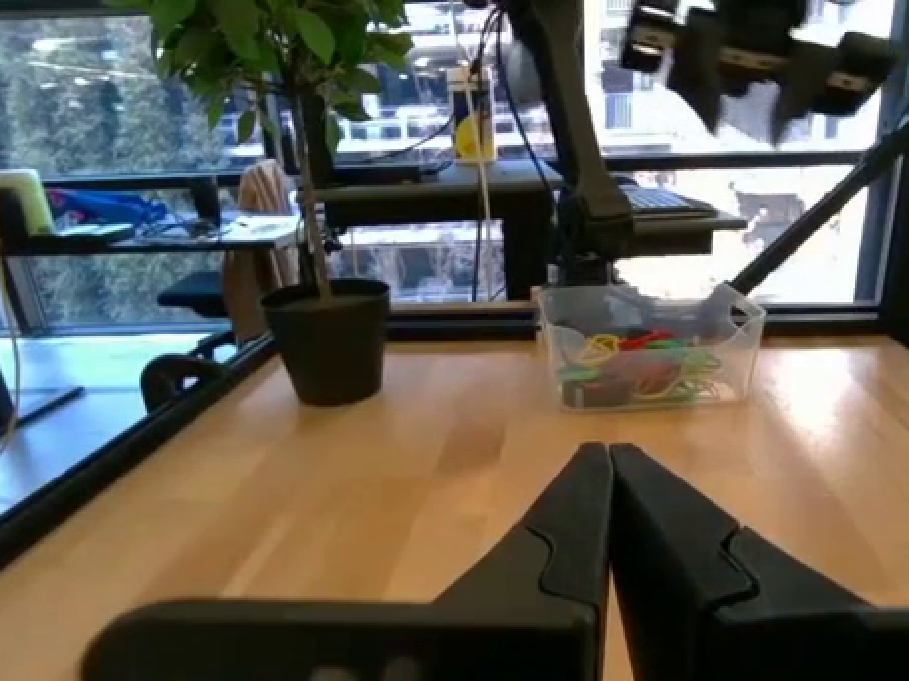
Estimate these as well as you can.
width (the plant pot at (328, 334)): 10 cm
